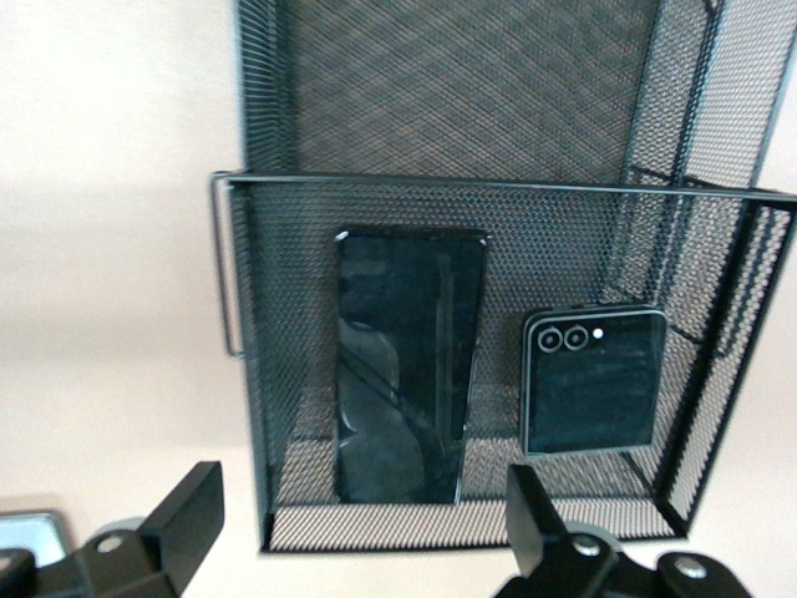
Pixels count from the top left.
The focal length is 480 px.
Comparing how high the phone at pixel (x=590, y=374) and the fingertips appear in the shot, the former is higher.
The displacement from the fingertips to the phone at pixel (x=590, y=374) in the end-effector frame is 0.11 m to the right, 0.01 m up and 0.08 m forward.
